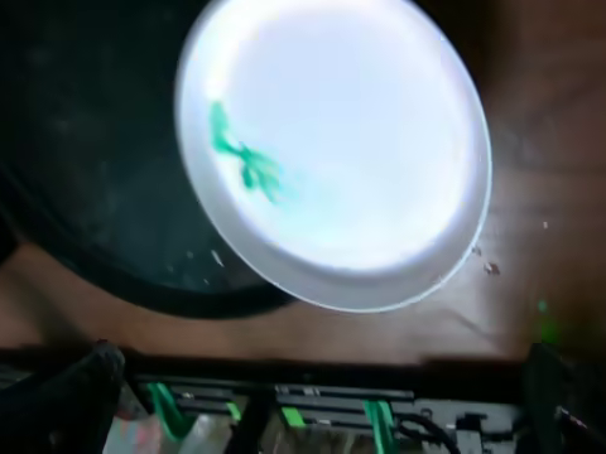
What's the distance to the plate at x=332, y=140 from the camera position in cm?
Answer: 24.0
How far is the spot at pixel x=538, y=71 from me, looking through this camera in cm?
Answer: 19.6
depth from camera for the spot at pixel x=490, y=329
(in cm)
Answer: 27.9
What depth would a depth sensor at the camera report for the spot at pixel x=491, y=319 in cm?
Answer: 27.5
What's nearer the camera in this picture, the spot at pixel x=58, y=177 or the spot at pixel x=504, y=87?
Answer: spot at pixel x=504, y=87
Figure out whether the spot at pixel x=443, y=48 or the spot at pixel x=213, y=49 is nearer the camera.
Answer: spot at pixel x=443, y=48
